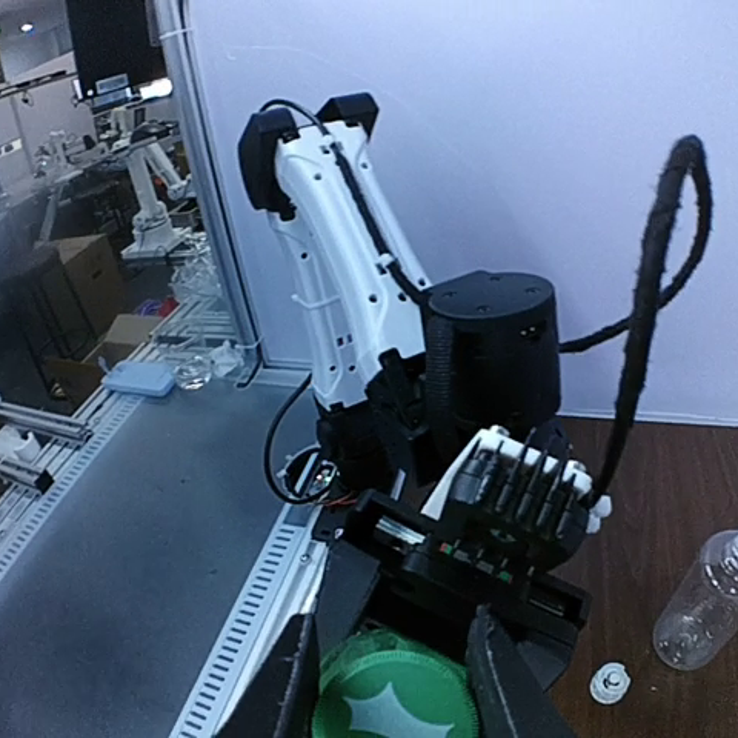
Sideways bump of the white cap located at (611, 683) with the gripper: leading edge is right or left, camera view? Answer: right
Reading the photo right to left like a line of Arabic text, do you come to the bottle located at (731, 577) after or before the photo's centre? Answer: before
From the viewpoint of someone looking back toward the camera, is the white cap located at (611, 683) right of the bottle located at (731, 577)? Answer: yes
